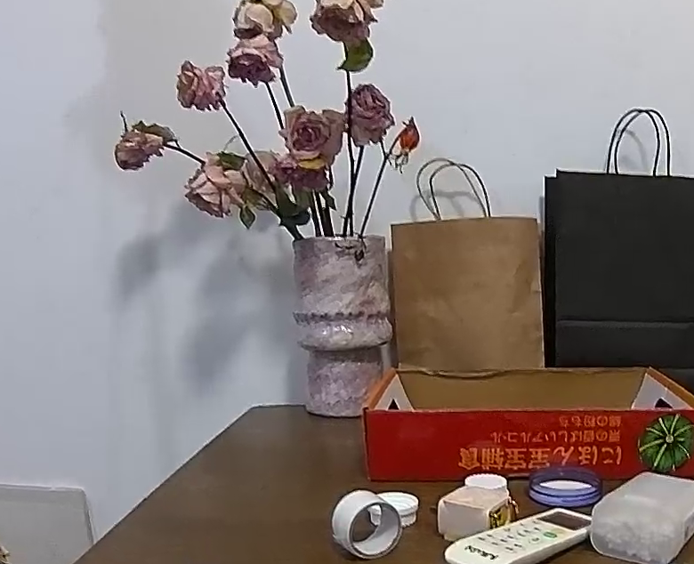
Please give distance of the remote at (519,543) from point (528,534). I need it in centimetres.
roughly 2.0 cm
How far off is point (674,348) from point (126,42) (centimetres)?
roughly 96.9 cm
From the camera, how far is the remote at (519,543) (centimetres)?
roughly 39.9 cm
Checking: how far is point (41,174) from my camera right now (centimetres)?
roughly 106.0 cm
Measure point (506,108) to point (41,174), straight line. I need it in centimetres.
roughly 76.7 cm
